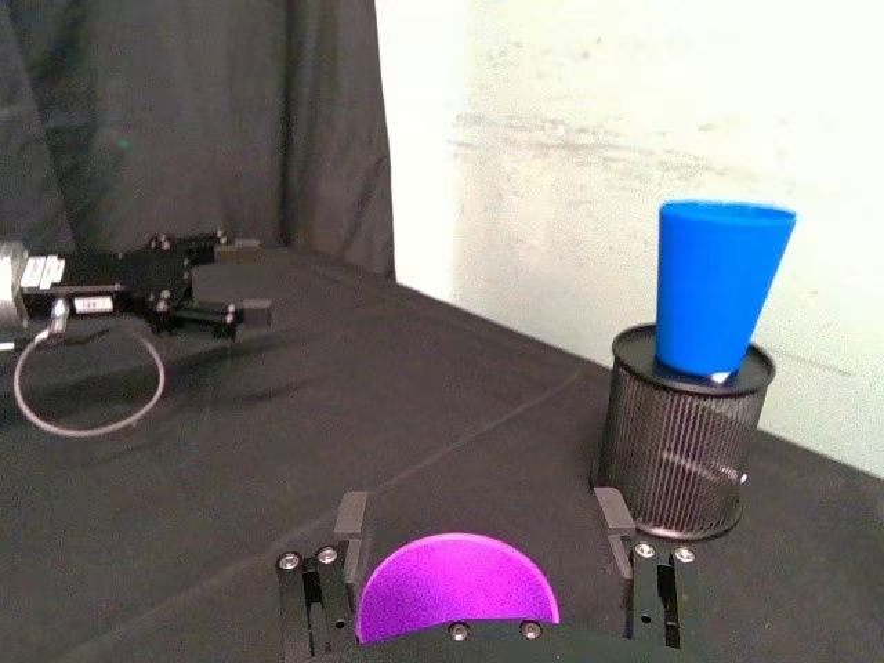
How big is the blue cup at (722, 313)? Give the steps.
Actual span ≈ 9.3 cm
Edges: (720, 374), (727, 203)
Span in pixels = √((727 − 720)² + (374 − 203)²) = 171 px
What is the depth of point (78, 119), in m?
0.676
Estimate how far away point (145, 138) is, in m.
0.729
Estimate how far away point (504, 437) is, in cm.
39.8
